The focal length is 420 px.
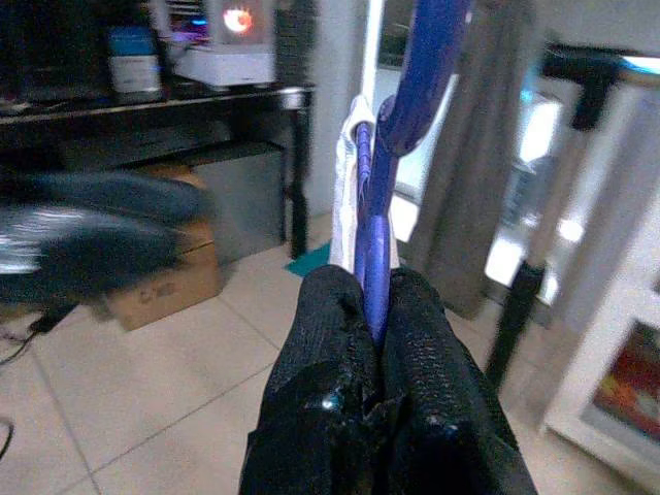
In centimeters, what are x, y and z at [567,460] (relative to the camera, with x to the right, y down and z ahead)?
(56.6, 51.5, 99.3)

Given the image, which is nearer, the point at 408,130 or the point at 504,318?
the point at 408,130

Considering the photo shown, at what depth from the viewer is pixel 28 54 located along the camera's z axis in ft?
2.945

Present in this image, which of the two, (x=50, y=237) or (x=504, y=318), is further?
(x=504, y=318)

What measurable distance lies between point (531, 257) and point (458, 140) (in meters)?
0.885

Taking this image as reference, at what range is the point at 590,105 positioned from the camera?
29.0cm

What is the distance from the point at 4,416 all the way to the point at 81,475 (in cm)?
28.7

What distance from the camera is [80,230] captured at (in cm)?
11.8

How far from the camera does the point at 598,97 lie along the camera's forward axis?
285 mm

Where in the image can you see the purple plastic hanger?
(384,196)

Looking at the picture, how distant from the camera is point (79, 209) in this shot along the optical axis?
0.402 ft

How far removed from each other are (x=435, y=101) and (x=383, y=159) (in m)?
0.016

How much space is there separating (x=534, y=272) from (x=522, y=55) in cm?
87.8

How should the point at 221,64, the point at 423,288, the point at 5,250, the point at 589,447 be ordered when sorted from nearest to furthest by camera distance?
the point at 423,288 → the point at 5,250 → the point at 589,447 → the point at 221,64

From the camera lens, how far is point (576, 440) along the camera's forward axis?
98.5cm

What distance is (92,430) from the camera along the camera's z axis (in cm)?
98.6

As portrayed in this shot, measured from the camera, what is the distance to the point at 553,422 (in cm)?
101.0

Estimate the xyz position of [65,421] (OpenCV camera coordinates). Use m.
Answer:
(-0.643, 0.426, 1.004)
